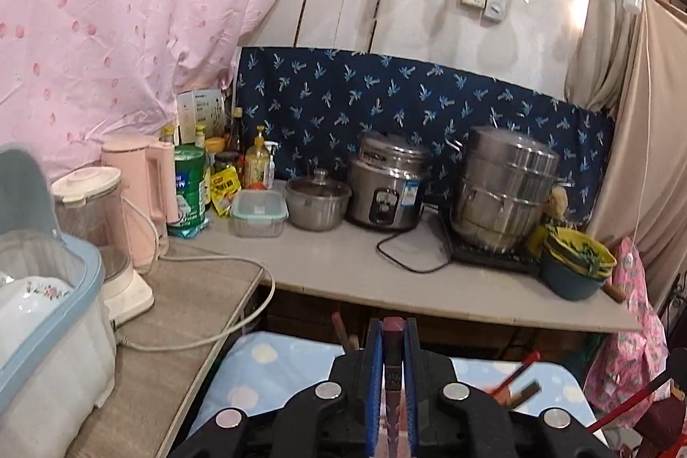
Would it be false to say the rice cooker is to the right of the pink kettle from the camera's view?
No

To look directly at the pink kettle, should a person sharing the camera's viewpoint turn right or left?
Left

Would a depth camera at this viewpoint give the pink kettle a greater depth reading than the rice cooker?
No

